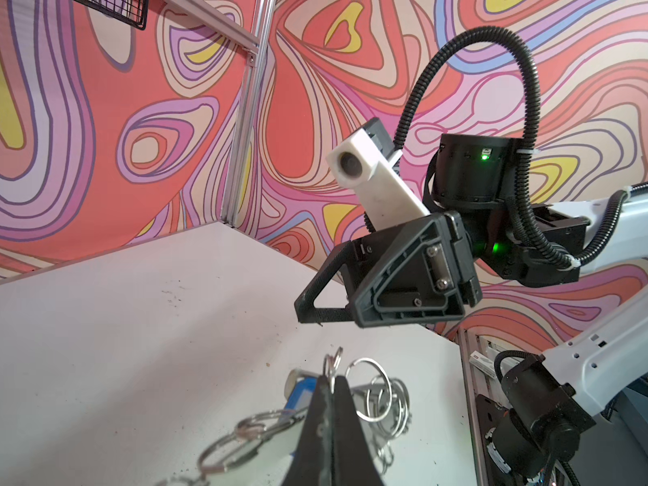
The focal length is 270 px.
Quick one: the spot at pixel column 551, row 350 or the spot at pixel column 116, row 111, which is farther out from the camera?
spot at pixel column 116, row 111
Quick one: the spot at pixel column 151, row 376 or the spot at pixel column 134, row 123, which is farther out from the camera?
spot at pixel column 134, row 123
Quick one: the spot at pixel column 348, row 21 or the spot at pixel column 25, row 130, which is farther out from the camera?
spot at pixel column 348, row 21
What is the distance between the camera and the spot at pixel column 327, row 114, in cm? Number only.
68.6
Using depth, how far is the spot at pixel column 25, row 130 from the spot at pixel column 116, row 111, in cm? Number only.
13.2
how far away is the spot at pixel column 151, row 376 from the spot at pixel column 134, row 123
(Unit: cm) Number only.
43.8
